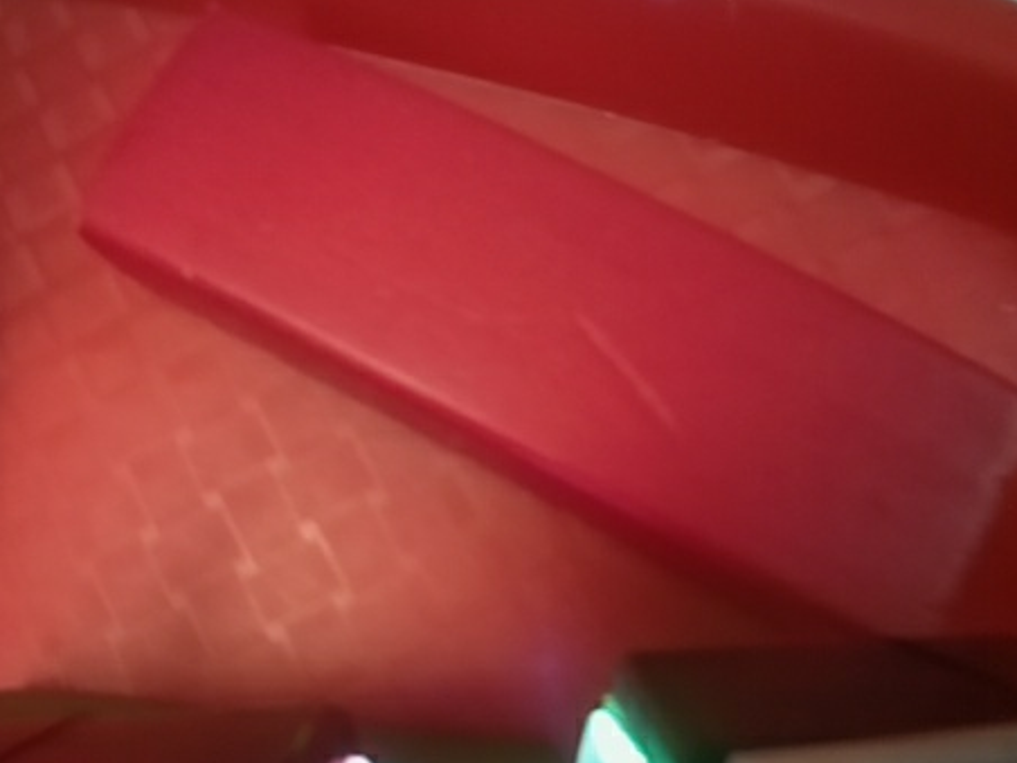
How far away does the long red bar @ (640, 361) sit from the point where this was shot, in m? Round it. About 0.07 m.
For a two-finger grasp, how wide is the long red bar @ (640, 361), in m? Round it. About 0.03 m.
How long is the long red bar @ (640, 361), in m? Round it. About 0.09 m.
